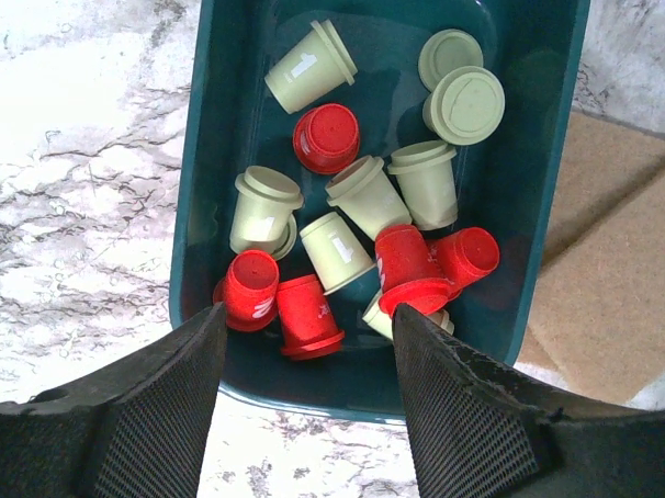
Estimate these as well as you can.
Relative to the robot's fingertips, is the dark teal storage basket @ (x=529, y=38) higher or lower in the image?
Higher

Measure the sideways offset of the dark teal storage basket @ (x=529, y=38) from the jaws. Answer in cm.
Right: 11.2 cm

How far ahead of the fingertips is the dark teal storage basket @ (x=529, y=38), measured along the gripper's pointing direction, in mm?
142 mm

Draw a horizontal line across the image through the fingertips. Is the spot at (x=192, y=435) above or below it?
Below

